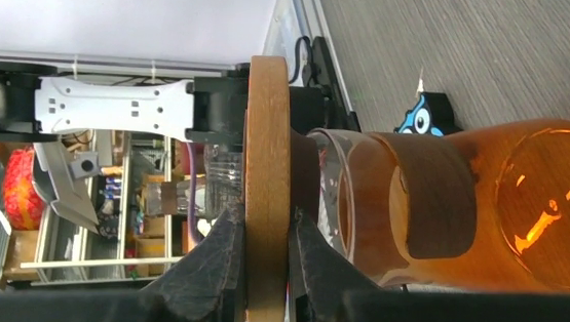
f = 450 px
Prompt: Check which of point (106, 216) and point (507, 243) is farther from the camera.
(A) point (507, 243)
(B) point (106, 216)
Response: (B)

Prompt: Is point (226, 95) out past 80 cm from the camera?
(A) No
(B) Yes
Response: (A)

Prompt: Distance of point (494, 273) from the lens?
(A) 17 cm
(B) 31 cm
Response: (A)

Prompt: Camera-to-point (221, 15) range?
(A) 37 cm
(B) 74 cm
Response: (B)

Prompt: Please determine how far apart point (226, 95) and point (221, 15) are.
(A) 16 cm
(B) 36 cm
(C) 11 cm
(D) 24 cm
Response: (B)

